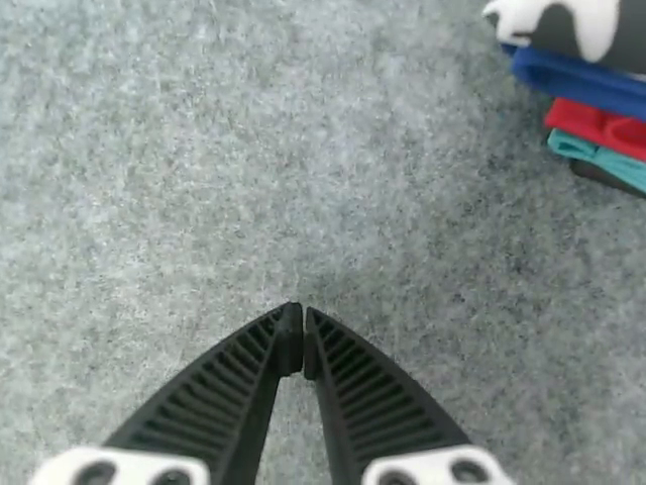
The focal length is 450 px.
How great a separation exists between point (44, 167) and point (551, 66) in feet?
0.486

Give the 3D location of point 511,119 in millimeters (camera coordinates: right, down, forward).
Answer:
(55, -38, 142)

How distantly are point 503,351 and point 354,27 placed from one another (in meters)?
0.111

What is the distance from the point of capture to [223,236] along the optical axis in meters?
0.142

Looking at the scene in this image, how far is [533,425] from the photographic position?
0.133 m

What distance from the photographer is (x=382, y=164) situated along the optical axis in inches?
5.59

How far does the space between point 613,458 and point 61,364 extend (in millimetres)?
166

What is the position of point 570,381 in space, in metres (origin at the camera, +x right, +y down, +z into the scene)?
(0.069, 0.040, 0.133)

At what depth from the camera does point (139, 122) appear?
147 mm

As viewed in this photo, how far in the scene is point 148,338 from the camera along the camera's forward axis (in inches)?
5.49

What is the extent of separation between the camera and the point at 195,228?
142 millimetres

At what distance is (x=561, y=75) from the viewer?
9.9 cm

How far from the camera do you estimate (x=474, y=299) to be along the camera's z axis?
0.137m

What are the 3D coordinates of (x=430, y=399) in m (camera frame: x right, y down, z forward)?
(0.020, 0.032, 0.093)

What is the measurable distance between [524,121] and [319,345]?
93 millimetres

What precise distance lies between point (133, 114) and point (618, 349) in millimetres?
165

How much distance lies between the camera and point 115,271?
14.2cm

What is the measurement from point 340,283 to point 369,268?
0.033ft
